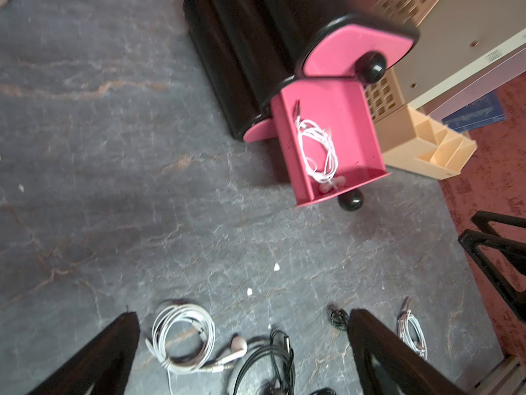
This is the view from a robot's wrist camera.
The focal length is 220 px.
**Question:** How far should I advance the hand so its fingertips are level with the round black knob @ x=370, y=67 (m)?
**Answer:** 0.19 metres

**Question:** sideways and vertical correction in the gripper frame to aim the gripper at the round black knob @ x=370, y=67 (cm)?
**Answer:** right by 13 centimetres and up by 9 centimetres

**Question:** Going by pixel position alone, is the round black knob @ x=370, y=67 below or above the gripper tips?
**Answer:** above

